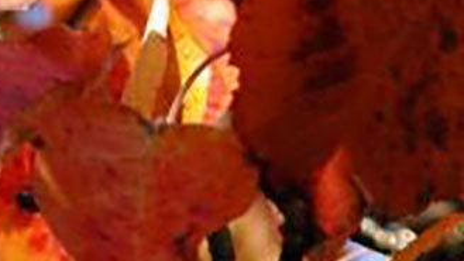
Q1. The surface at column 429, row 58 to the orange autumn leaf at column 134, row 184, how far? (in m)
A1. 0.080 m

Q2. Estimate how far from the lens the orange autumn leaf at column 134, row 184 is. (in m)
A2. 0.593 m

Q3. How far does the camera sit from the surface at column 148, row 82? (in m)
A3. 0.621 m

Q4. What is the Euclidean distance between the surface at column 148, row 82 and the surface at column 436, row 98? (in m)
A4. 0.060 m

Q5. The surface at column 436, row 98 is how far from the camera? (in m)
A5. 0.644 m

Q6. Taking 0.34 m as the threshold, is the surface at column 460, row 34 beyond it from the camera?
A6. Yes

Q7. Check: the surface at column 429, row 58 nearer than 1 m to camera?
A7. Yes

